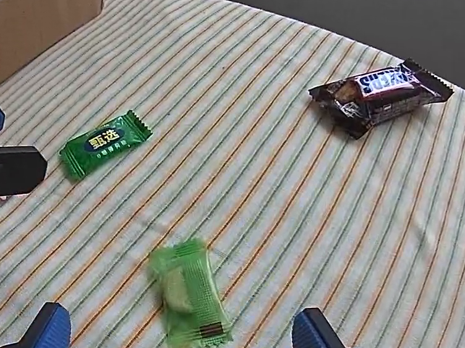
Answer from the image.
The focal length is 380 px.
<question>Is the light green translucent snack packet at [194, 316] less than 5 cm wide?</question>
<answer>yes</answer>
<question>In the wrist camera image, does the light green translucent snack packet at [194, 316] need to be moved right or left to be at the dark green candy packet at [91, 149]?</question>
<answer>left</answer>
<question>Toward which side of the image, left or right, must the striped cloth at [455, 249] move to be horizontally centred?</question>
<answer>left</answer>
